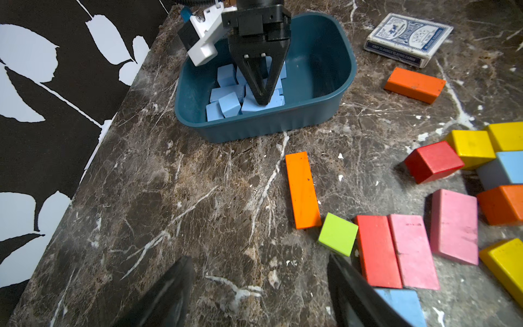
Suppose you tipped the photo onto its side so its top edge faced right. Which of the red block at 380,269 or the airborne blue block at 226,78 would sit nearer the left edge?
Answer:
the red block
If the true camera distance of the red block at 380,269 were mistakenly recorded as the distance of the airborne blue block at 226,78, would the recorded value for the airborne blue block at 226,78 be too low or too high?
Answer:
too low
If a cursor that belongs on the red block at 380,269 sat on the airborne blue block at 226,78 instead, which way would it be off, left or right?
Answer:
left
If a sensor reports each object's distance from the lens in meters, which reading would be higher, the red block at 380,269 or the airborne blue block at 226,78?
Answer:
the airborne blue block
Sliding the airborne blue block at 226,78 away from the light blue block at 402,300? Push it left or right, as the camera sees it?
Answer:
left
